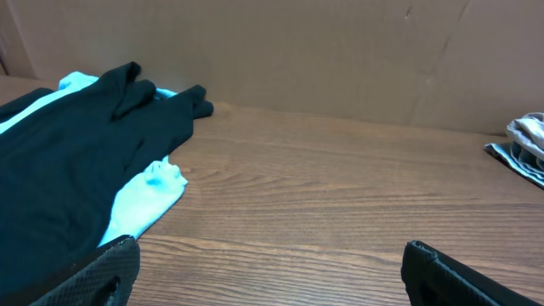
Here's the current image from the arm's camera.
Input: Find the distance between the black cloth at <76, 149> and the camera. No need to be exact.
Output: About 34 centimetres
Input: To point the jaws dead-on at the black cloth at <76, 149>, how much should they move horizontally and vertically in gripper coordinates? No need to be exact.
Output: 24 centimetres left, 7 centimetres down
